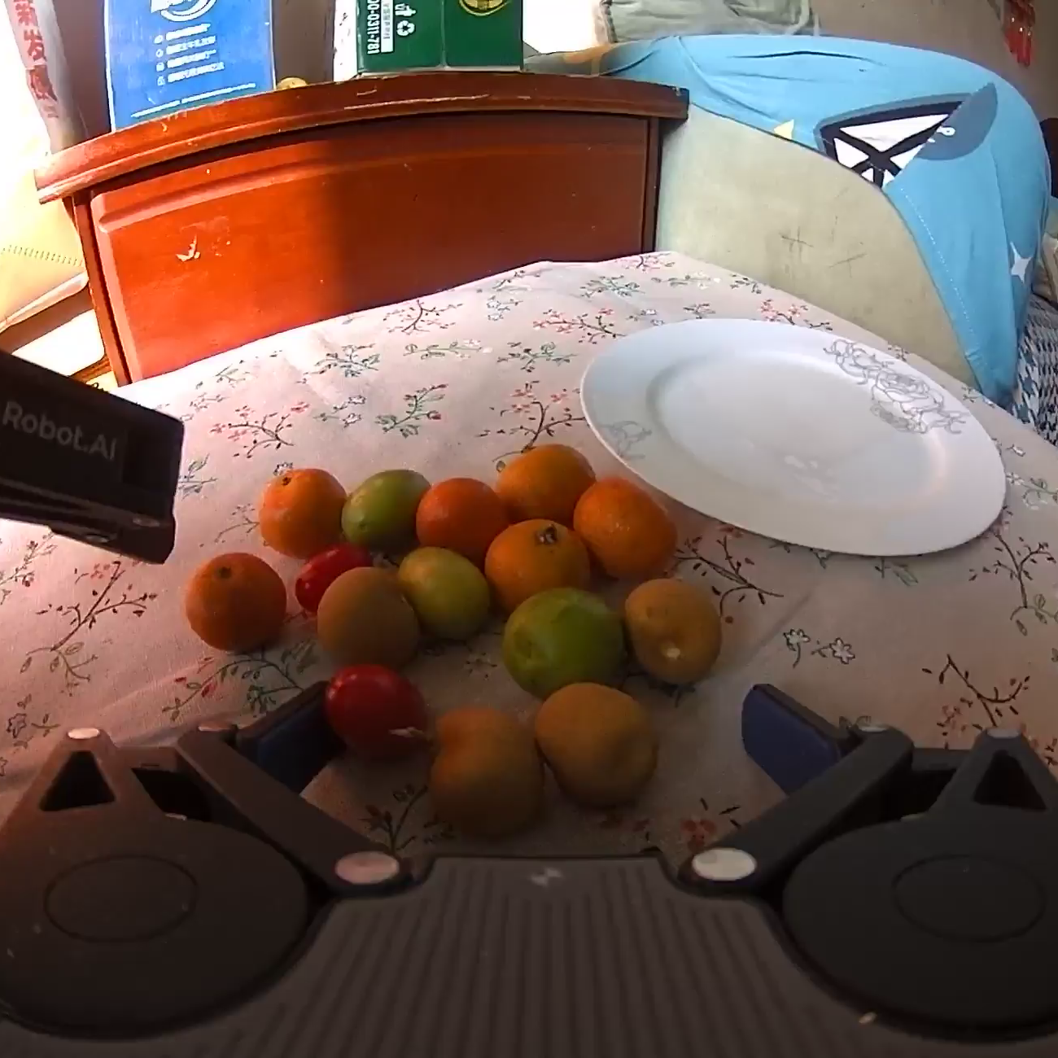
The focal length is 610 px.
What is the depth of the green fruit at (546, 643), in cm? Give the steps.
Actual size ~ 3.0 cm
Edge pixels: (503, 653), (622, 627)
Size in the image = sqrt((622 - 503)**2 + (653 - 627)**2) = 122 px
Distance = focal length * actual size / size in the image = 610 * 3.0 / 122 = 15.0 cm
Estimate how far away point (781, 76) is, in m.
0.31
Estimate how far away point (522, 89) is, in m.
0.34
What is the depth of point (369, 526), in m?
0.19
